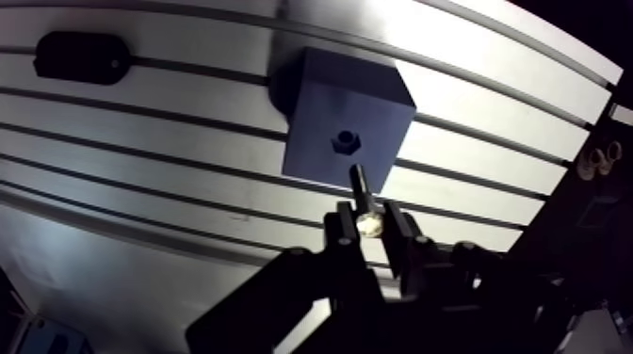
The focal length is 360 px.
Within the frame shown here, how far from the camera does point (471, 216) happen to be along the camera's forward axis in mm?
377

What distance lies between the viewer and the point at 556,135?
297 millimetres

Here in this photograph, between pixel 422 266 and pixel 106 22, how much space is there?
0.297m

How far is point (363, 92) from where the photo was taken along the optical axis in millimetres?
217

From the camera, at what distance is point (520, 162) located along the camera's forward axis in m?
0.321

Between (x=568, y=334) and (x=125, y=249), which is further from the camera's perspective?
(x=125, y=249)

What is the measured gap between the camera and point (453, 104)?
0.288m

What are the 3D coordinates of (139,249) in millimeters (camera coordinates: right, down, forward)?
(-204, 87, 414)

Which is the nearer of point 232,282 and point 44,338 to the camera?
point 232,282

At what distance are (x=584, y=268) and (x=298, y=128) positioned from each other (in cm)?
275.5

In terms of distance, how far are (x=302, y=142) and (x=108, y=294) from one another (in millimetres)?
452

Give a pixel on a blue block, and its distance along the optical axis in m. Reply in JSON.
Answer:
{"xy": [320, 104], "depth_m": 0.222}

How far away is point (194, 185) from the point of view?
0.360 meters

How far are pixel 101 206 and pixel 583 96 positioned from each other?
0.543 m

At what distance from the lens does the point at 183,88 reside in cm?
29.3

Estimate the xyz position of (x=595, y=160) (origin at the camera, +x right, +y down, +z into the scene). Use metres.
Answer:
(1.385, -0.096, 1.293)

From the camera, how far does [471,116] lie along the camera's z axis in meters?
0.293

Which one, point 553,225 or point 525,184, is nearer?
point 525,184
